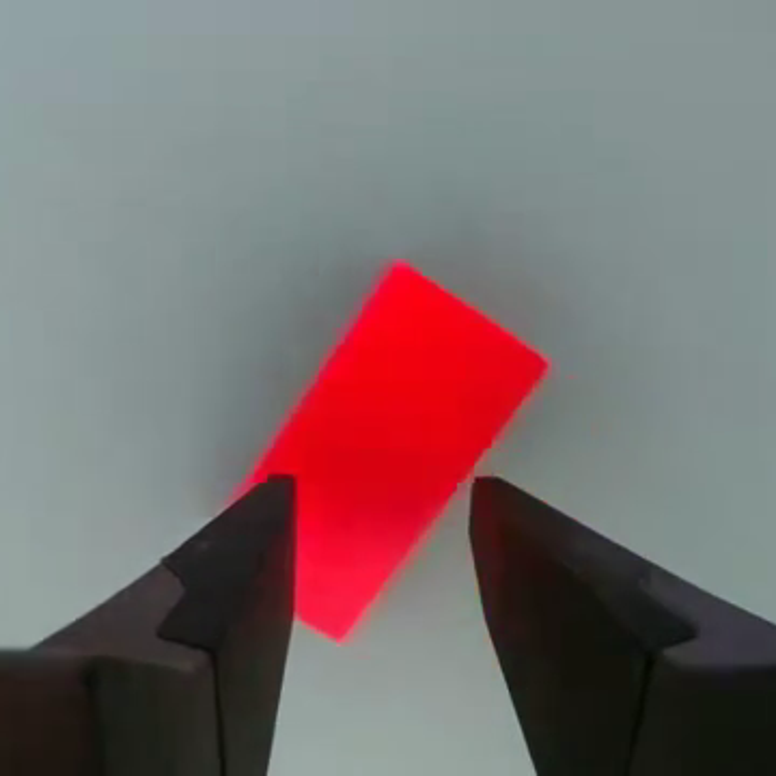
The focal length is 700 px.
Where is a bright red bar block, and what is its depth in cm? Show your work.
Location: (427, 378)
Endpoints: (299, 401), (443, 503)
Span in pixels = sqrt((443 - 299)^2 + (503 - 401)^2) = 176 px
Actual span ≈ 2.8 cm
Distance from the camera = focal length * actual span / span in pixels = 700 * 2.8 / 176 = 11.1 cm
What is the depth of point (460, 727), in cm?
13.4
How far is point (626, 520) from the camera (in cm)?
12.4
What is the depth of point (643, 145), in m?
0.11
